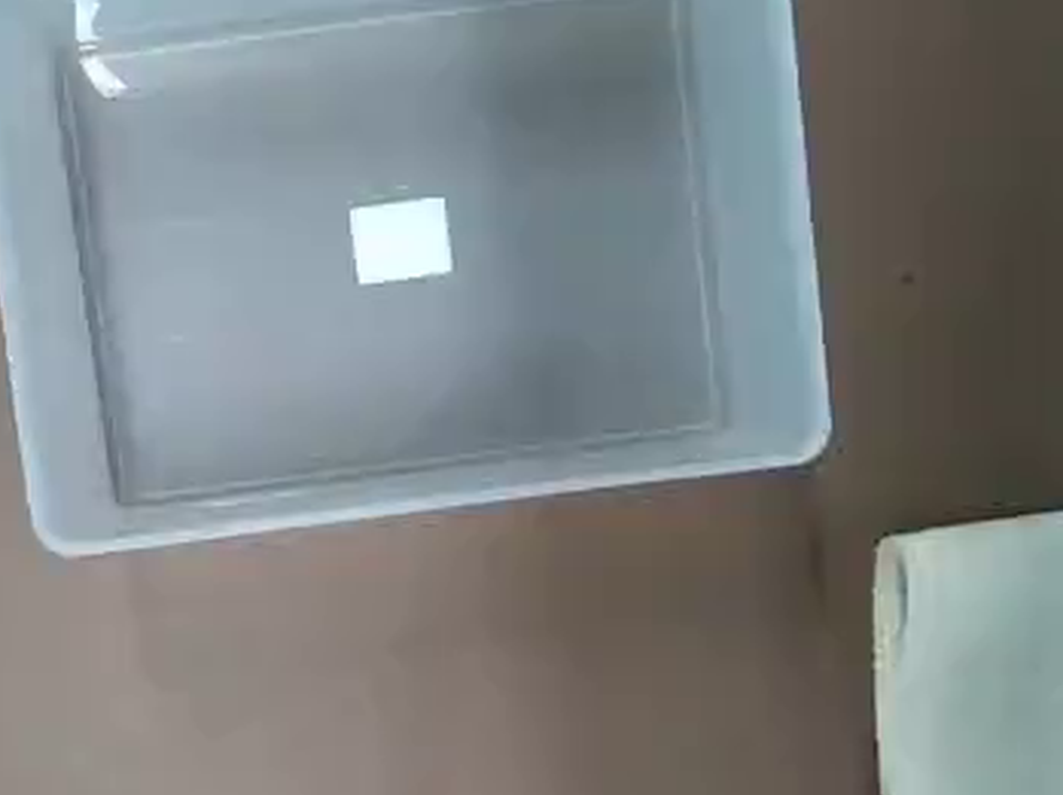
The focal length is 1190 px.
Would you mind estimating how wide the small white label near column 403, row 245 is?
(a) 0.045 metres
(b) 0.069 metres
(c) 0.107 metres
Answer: a
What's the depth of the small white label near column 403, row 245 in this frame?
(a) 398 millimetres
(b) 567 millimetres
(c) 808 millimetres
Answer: b
